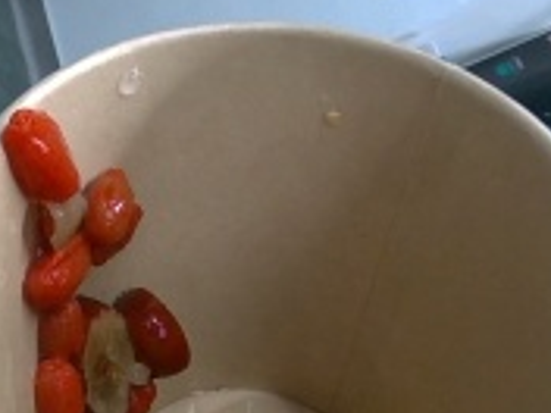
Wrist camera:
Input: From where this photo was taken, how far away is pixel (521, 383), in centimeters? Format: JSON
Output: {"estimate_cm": 9.1}
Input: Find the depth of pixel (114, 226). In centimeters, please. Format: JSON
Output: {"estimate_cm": 9.9}
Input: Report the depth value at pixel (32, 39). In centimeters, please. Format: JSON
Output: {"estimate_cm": 176.3}
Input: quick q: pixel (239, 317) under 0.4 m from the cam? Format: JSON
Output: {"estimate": true}
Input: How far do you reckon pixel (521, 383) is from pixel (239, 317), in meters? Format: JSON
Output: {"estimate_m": 0.068}
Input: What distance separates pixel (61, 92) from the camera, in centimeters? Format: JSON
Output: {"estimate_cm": 8.8}
